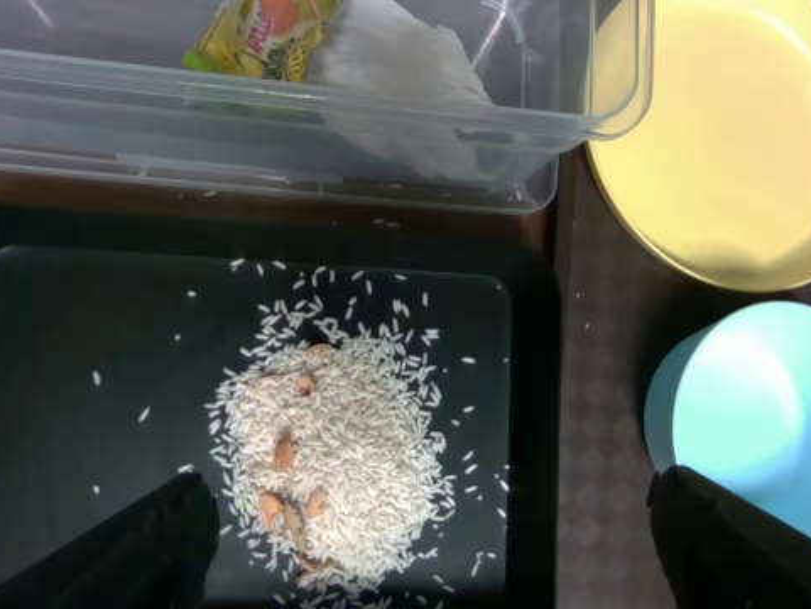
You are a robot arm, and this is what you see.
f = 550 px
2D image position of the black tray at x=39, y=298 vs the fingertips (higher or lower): higher
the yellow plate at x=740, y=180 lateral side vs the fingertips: right
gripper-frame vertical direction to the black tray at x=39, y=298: down
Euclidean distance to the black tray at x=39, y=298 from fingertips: 0.23 m
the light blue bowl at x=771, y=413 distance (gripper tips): 0.28 m
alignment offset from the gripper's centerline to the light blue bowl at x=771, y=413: right 0.19 m; down 0.11 m
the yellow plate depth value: 0.31 m
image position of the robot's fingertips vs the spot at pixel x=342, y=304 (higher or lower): lower
